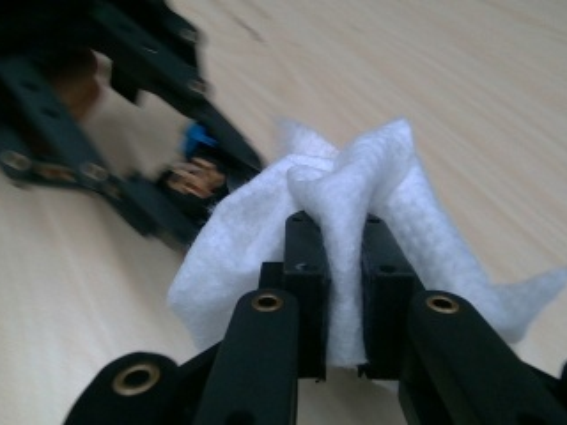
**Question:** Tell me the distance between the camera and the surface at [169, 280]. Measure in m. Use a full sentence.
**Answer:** Looking through the camera, the surface at [169, 280] is about 0.183 meters away.

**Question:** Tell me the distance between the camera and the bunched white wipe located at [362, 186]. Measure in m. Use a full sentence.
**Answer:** Looking through the camera, the bunched white wipe located at [362, 186] is about 0.094 meters away.

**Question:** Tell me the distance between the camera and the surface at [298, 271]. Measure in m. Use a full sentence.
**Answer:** Looking through the camera, the surface at [298, 271] is about 0.073 meters away.

